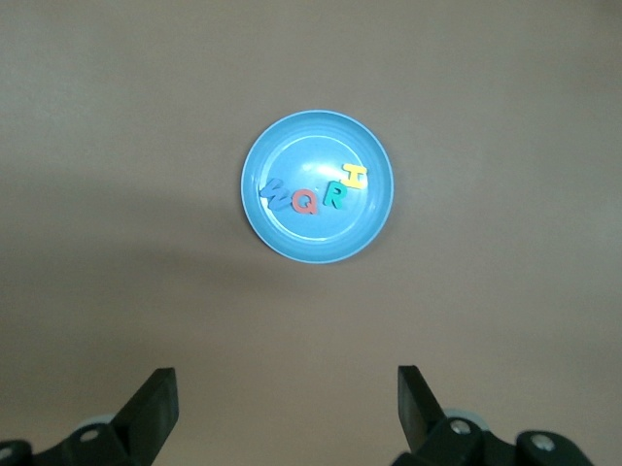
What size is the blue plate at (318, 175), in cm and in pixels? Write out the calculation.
Real size: about 19.7 cm
Opposite edges: (317, 110), (317, 262)
Apparent size = 262 - 110 = 152 px
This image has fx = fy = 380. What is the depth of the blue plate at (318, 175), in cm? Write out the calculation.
Depth = focal length * real size / apparent size = 380 * 19.7 / 152 = 49.2 cm
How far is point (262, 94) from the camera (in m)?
0.491
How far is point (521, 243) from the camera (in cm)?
53.1
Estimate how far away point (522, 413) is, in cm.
56.5
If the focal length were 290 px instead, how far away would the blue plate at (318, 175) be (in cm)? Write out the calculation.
Depth = focal length * real size / apparent size = 290 * 19.7 / 152 = 37.6 cm
